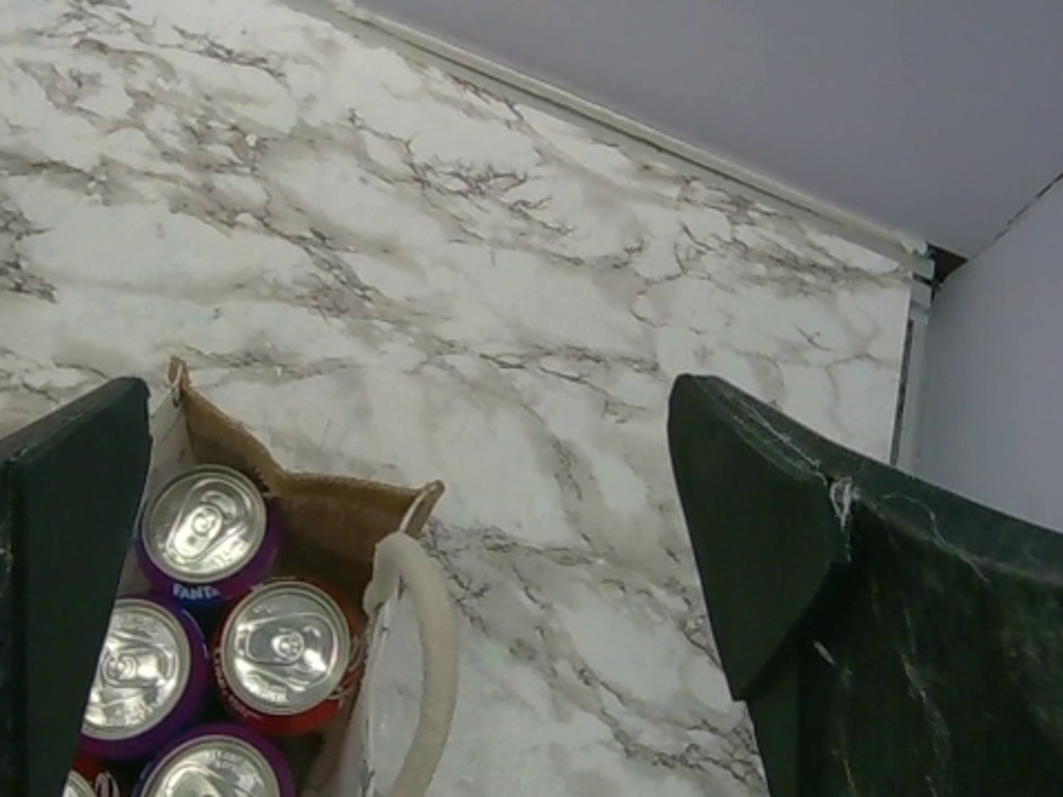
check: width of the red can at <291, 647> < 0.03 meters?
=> no
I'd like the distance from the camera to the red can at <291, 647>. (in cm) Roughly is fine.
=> 37
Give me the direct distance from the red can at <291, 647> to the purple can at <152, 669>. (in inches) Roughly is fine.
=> 2
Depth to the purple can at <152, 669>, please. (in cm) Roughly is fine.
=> 36
